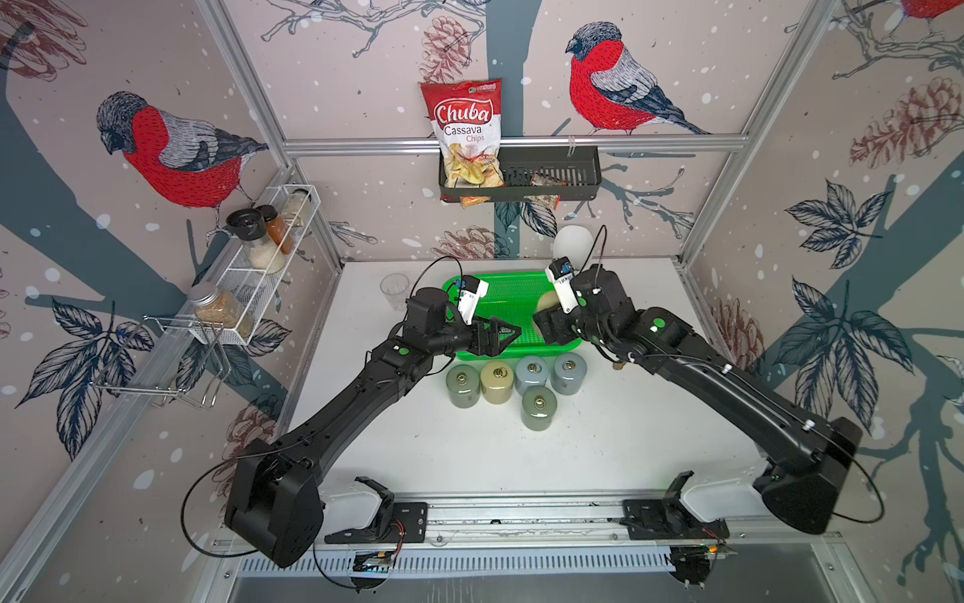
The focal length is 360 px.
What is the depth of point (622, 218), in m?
1.191
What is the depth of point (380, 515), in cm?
64.8
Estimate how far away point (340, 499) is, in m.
0.538
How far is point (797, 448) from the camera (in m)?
0.406
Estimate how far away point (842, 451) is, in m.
0.398
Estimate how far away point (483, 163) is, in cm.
88.5
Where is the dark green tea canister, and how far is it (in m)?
(463, 381), 0.847 m
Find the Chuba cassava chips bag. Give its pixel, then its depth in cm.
(473, 158), 88.0 cm
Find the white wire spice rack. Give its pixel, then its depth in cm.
(293, 208), 85.4 cm
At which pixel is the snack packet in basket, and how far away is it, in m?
(537, 180), 0.925 m
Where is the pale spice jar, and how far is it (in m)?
(294, 210), 0.851 m
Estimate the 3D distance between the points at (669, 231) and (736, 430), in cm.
88.7
